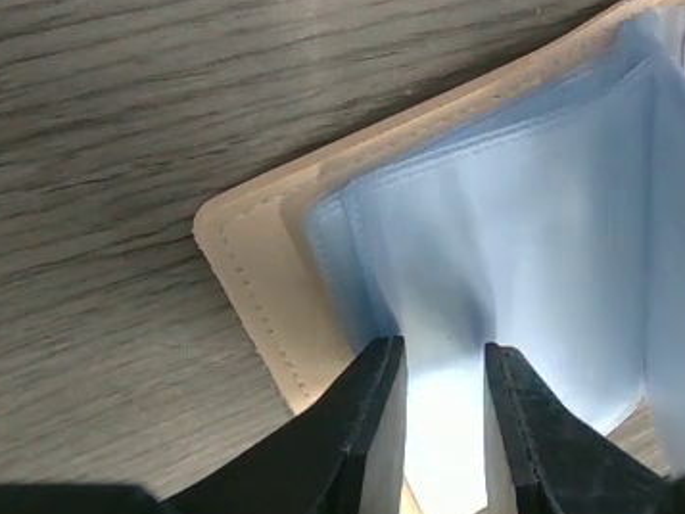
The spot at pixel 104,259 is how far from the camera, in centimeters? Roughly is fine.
12 cm

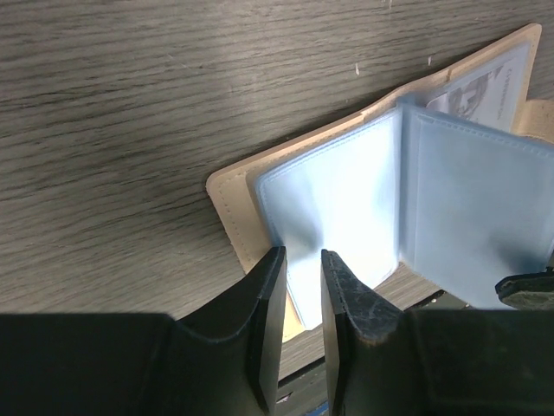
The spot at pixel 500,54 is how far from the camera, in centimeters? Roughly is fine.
15 cm

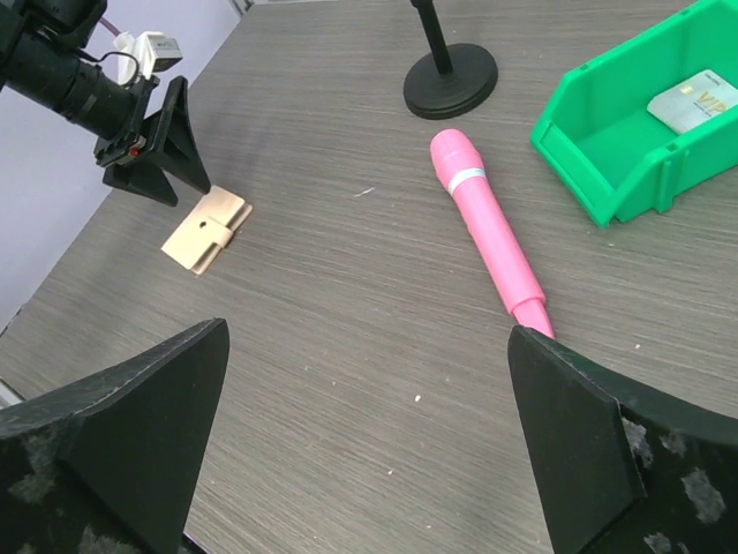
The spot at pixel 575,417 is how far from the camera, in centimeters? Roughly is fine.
10 cm

